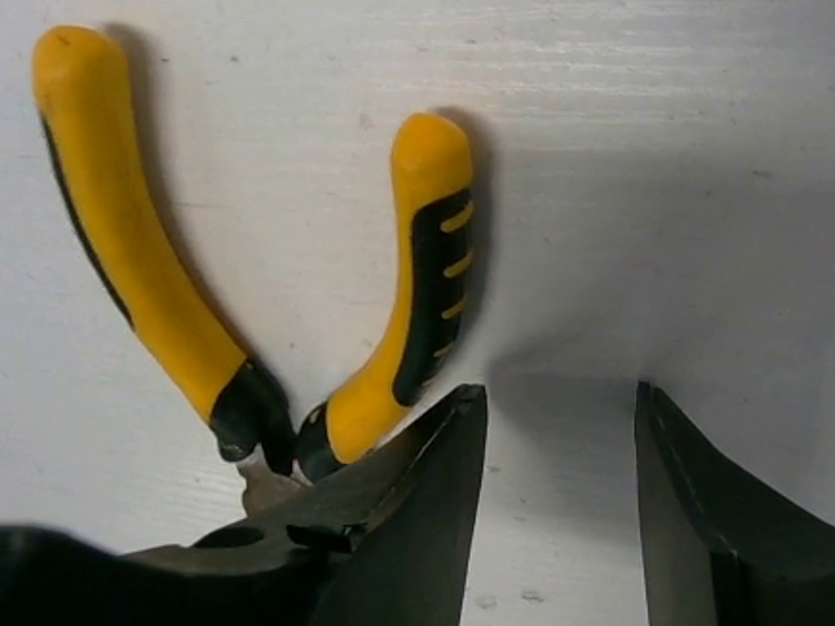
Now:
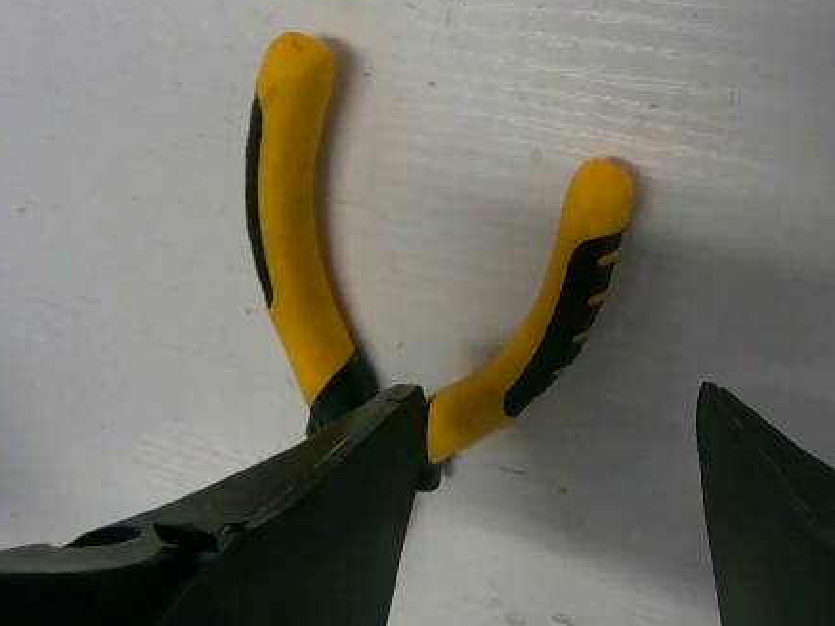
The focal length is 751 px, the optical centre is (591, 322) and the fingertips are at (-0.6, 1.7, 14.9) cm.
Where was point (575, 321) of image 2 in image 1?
[438, 296]
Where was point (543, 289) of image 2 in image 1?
[399, 266]
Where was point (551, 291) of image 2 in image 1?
[405, 267]
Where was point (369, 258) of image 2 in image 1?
[233, 260]
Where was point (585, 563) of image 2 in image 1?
[539, 539]
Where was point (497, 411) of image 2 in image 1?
[391, 403]
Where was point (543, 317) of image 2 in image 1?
[405, 297]
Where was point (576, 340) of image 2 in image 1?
[446, 317]
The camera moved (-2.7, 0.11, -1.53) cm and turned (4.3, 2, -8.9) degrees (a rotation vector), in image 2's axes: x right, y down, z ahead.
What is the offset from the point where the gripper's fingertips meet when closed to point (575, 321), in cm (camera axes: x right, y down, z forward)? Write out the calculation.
Same point in image 1: (438, 296)
Lens distortion: small
Without the rotation = (438, 296) rotated by (-4.3, -2, 8.9) degrees = (412, 327)
Shift in x = 412 − 575 = -163 px
Pixels from centre = 412 − 591 = -179 px
Depth = (focal length × move right − pixels from centre × move ahead) ÷ shift = (751 × (-2.7) − (-179) × (-1.53)) ÷ (-163) = (-2027.7 − 273.87) ÷ (-163) = -2301.57 ÷ (-163) = 14.1 cm
Right of the camera = (x − centre x) × depth ÷ focal length = (575 − 591) × 14.1 ÷ 751 = -0.3 cm
Down from the camera = (y − centre y) × depth ÷ focal length = (321 − 322) × 14.1 ÷ 751 = 0.0 cm
From the fingertips = (right, down, depth) − fingertips = (-0.3, 0.0, 14.1) − (-0.6, 1.7, 14.9) = (0.3, -1.7, -0.8) cm
Would the fingertips close on that exact spot? maybe
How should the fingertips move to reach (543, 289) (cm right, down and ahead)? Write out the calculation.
Same point in image 1: (399, 266)
Lens distortion: small
Without the rotation = (399, 266) rotated by (-4.3, -2, 8.9) degrees = (378, 291)
Shift in x = 378 − 543 = -165 px
Pixels from centre = 378 − 591 = -213 px
Depth = (focal length × move right − pixels from centre × move ahead) ÷ shift = (751 × (-2.7) − (-213) × (-1.53)) ÷ (-165) = (-2027.7 − 325.89) ÷ (-165) = -2353.59 ÷ (-165) = 14.3 cm
Right of the camera = (x − centre x) × depth ÷ focal length = (543 − 591) × 14.3 ÷ 751 = -0.9 cm
Down from the camera = (y − centre y) × depth ÷ focal length = (289 − 322) × 14.3 ÷ 751 = -0.6 cm
From the fingertips = (right, down, depth) − fingertips = (-0.9, -0.6, 14.3) − (-0.6, 1.7, 14.9) = (-0.3, -2.3, -0.6) cm
Would the fingertips close on that exact spot? no
